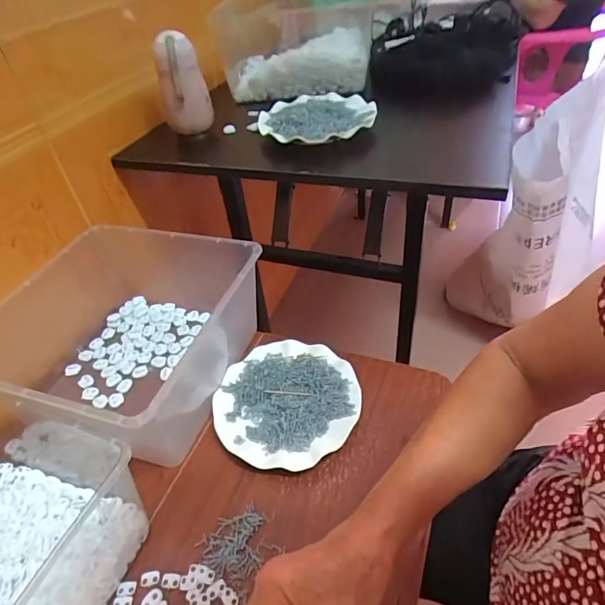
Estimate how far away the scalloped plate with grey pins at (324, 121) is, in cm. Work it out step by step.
Opposite edges: (257, 125), (376, 112)
Real span ~ 19.0 cm
Span in pixels = sqrt((376 - 257)**2 + (125 - 112)**2) = 120 px
Focal length ~ 430 px
Distance from the camera = focal length * real span / span in pixels = 430 * 19.0 / 120 = 68.1 cm
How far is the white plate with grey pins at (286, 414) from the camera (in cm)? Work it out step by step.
Opposite edges: (212, 405), (362, 405)
Real span ~ 19.2 cm
Span in pixels = 362 - 212 = 150 px
Distance from the camera = focal length * real span / span in pixels = 430 * 19.2 / 150 = 55.0 cm
